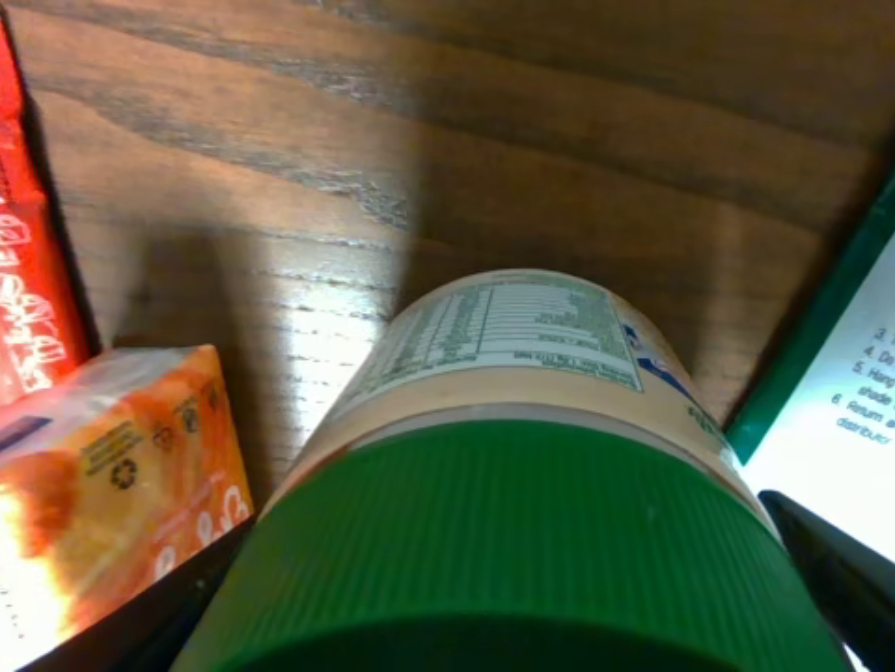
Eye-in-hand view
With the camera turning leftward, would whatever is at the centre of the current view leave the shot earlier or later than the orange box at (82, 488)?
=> earlier
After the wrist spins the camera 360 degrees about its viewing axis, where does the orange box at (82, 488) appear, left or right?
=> left
